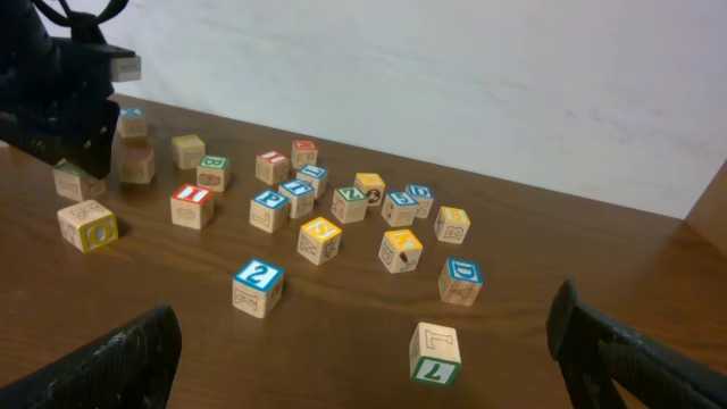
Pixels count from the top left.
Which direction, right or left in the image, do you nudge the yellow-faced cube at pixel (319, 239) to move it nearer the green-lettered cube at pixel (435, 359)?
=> right
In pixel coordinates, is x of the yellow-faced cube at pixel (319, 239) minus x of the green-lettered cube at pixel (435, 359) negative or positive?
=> negative
